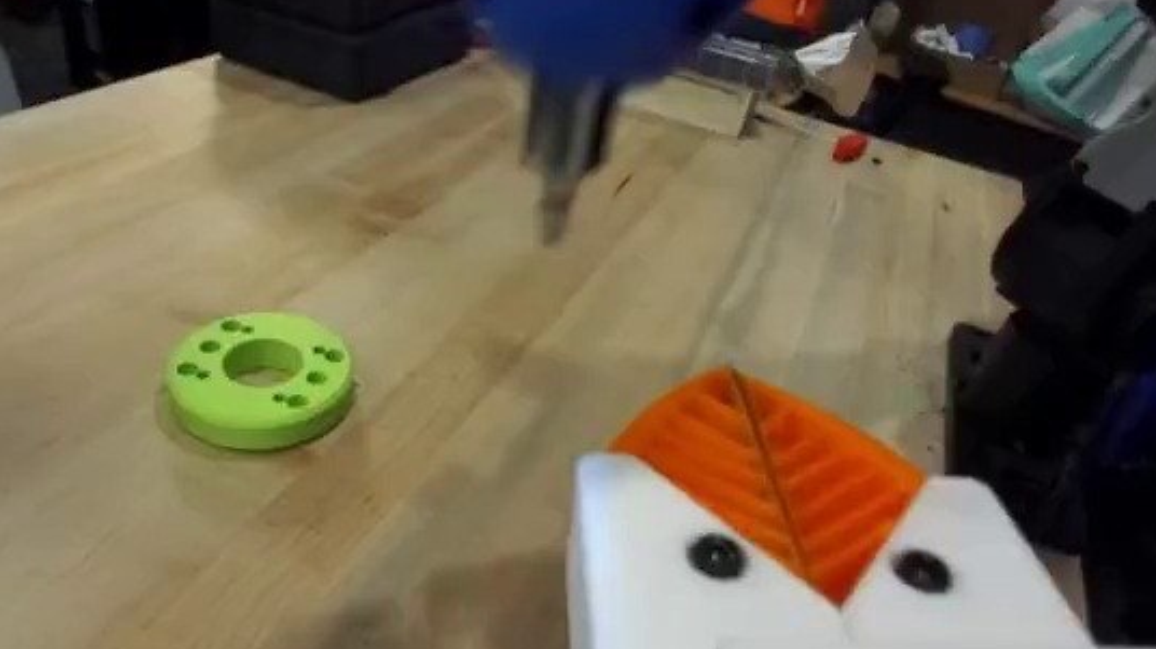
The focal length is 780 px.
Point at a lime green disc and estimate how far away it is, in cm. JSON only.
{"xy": [257, 374], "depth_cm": 41.0}
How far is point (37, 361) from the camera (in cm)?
39.5
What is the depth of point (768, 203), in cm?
70.1
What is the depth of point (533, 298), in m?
0.515
